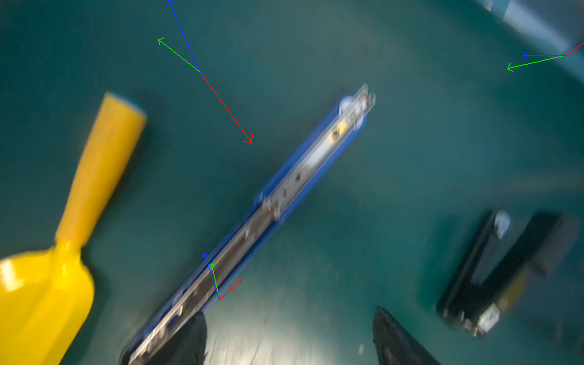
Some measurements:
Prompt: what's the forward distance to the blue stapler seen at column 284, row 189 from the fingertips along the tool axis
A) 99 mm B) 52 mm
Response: A

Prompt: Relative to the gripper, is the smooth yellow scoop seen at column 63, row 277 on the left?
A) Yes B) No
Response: A

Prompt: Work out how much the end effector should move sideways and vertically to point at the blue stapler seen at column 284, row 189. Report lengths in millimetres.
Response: 2 mm to the left; 10 mm up

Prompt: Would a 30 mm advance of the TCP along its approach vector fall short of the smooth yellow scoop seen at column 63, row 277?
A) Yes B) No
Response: A

